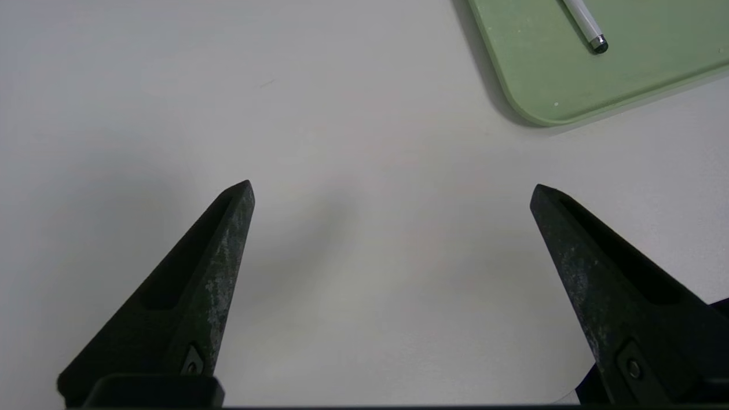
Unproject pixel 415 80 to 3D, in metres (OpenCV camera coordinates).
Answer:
(0.035, -0.085, 0.255)

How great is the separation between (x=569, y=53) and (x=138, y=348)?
0.961 ft

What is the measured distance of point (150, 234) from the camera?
0.243 m

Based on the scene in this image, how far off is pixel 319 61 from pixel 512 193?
0.158m

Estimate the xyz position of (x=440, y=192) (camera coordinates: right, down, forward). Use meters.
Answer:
(0.050, -0.008, 0.247)

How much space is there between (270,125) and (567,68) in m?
0.206

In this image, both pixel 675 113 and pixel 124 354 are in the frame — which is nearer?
pixel 124 354

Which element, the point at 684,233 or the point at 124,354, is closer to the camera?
the point at 124,354

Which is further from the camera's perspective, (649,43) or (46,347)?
(649,43)

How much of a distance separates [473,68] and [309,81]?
11.3 cm

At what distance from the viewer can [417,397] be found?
0.233 meters

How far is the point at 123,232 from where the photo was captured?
24.3 cm

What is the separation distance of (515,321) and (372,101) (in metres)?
0.172

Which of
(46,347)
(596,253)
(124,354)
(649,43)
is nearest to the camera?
(124,354)

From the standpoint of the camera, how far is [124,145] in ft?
0.816

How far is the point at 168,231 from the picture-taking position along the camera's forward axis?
0.798 ft

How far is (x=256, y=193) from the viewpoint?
0.246 metres

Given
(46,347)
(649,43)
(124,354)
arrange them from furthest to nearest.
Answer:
(649,43) > (46,347) > (124,354)

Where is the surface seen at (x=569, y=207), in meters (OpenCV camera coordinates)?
(0.059, 0.001, 0.107)

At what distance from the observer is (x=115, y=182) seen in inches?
9.69

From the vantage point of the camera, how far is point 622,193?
0.815 feet

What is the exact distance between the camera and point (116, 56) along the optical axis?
0.255 m

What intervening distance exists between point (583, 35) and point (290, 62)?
20.2 cm
